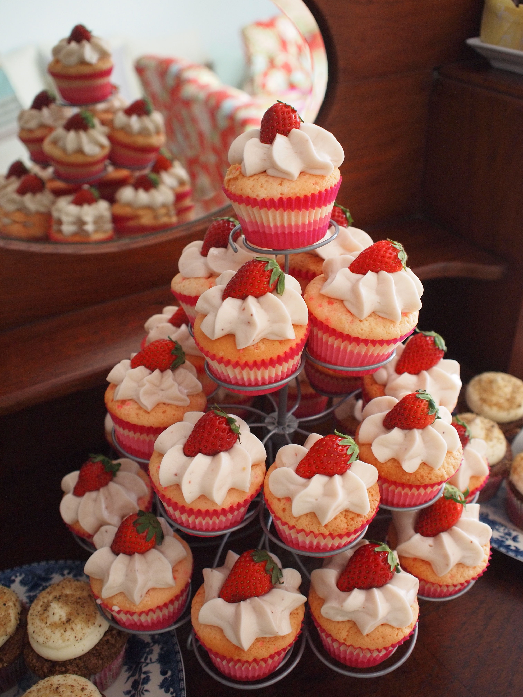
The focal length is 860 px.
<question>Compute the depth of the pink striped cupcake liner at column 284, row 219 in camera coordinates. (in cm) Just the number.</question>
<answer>50.8</answer>
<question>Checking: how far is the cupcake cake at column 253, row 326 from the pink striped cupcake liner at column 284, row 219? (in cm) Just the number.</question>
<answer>7.0</answer>
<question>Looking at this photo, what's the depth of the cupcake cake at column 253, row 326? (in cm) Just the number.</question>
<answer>48.7</answer>
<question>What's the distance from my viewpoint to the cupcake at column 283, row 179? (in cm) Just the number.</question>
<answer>49.8</answer>
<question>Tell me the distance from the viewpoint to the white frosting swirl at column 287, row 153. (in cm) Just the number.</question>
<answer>49.5</answer>
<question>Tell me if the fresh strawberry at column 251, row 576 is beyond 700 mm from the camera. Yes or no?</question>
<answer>No.</answer>
